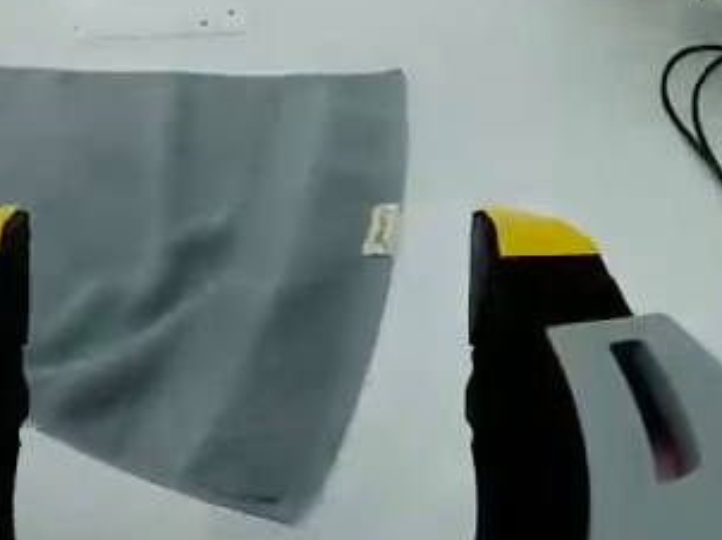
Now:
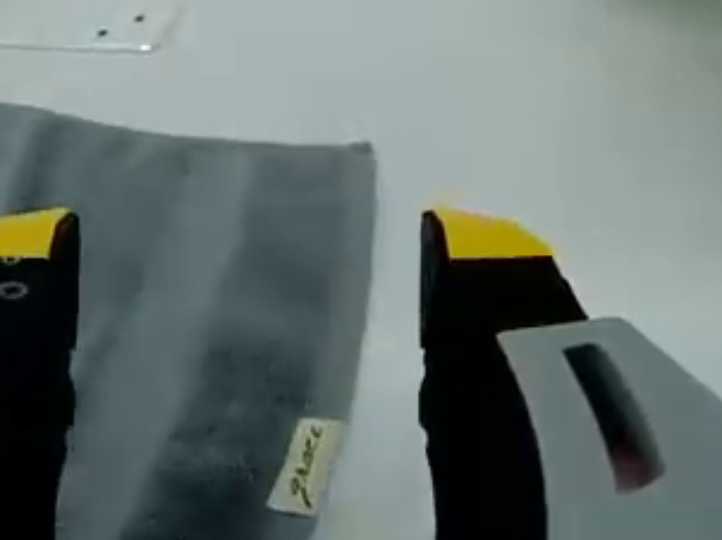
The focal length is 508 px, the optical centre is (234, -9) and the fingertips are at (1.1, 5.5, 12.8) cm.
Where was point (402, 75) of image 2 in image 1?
[419, 36]
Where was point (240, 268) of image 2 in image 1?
[322, 161]
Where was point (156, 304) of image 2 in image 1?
[267, 191]
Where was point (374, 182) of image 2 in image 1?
[405, 98]
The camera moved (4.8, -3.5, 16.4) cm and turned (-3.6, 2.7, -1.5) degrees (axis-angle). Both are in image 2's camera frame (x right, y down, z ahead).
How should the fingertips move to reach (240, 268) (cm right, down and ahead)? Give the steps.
Same point in image 1: (322, 161)
Lens distortion: too large to triangulate
Depth by eye ≈ 20.1 cm
Right of the camera ≈ 0.3 cm
Down from the camera ≈ 12.3 cm
From the fingertips = (right, down, depth) - fingertips = (0.3, 12.3, 20.1) - (1.1, 5.5, 12.8) = (-0.8, 6.8, 7.3) cm
If I closed now, would that point be between the fingertips? no
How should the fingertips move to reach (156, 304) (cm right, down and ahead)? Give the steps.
Same point in image 1: (267, 191)
Lens distortion: too large to triangulate
Depth by eye ≈ 19.0 cm
Right of the camera ≈ -3.4 cm
Down from the camera ≈ 13.8 cm
From the fingertips = (right, down, depth) - fingertips = (-3.4, 13.8, 19.0) - (1.1, 5.5, 12.8) = (-4.5, 8.3, 6.2) cm
If I closed now, would that point be between the fingertips? no
